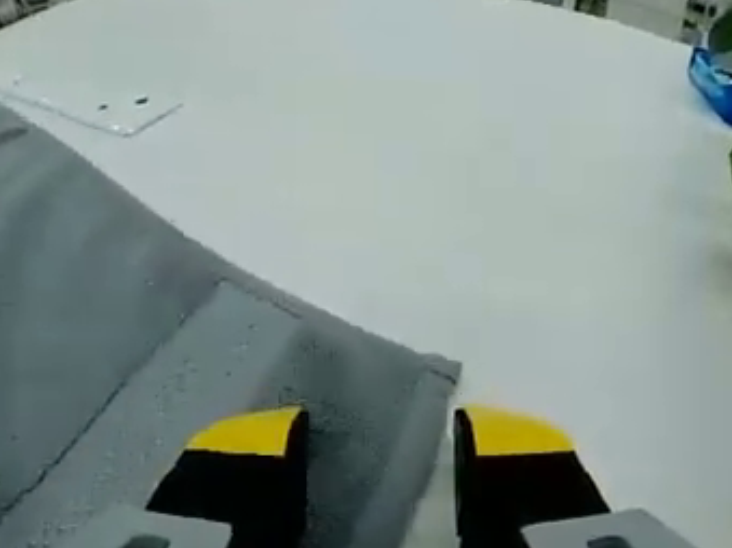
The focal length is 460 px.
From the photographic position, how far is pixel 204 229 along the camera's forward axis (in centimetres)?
20.3

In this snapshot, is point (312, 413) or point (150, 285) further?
point (150, 285)

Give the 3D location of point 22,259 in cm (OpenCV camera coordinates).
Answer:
(-16.6, 0.0, 17.6)

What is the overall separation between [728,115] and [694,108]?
1.51 inches

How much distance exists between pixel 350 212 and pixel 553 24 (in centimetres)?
48.2

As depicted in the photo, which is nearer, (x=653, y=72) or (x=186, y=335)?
(x=186, y=335)

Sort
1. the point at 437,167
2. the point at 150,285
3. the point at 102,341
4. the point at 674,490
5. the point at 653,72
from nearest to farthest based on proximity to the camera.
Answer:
the point at 674,490 → the point at 102,341 → the point at 150,285 → the point at 437,167 → the point at 653,72

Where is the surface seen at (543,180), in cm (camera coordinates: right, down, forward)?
(10.0, -5.1, 23.9)

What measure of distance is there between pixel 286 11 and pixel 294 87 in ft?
0.833

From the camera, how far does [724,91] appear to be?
0.310m

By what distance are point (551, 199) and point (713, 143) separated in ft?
0.691

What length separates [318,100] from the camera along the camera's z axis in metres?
0.300

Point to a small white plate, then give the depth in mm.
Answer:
(96,102), 306 mm

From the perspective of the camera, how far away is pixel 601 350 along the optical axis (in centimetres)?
16.0

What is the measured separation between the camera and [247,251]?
195mm

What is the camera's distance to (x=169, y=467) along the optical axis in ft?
0.405

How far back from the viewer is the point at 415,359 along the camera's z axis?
0.157 meters

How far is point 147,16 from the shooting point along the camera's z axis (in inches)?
20.07
